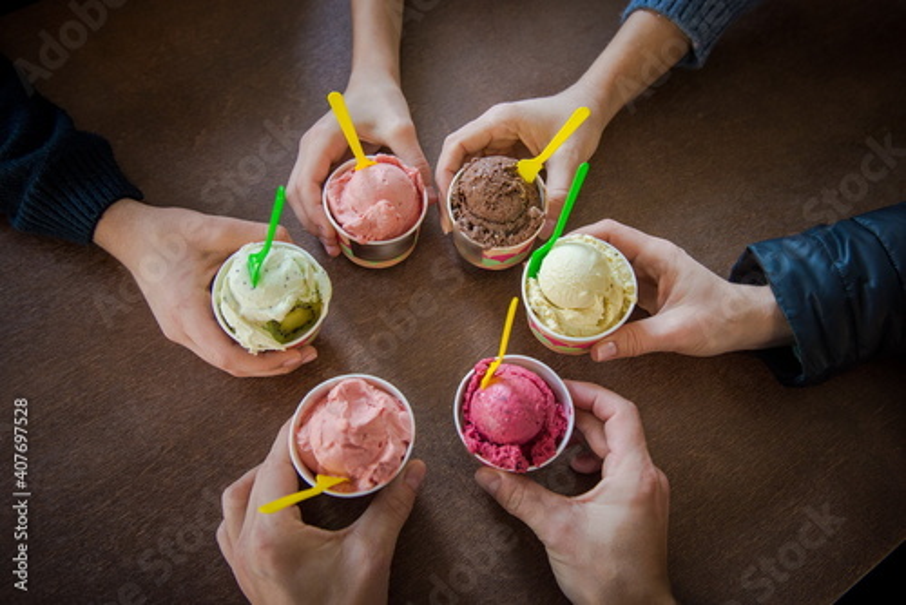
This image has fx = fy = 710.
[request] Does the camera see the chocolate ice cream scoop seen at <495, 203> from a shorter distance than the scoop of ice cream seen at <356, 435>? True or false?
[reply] false
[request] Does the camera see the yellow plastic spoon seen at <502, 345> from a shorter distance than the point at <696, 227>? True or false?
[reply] true
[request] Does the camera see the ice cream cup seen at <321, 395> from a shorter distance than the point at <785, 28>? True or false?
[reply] true
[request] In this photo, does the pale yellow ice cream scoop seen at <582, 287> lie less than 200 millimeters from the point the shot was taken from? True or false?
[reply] false
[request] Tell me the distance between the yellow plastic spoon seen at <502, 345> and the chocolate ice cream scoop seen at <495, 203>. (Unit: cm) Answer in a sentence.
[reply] The straight-line distance between the yellow plastic spoon seen at <502, 345> and the chocolate ice cream scoop seen at <495, 203> is 11.1 centimeters.
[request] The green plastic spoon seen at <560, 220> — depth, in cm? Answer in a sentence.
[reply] Along the camera's viewing axis, the green plastic spoon seen at <560, 220> is 46.1 centimeters out.
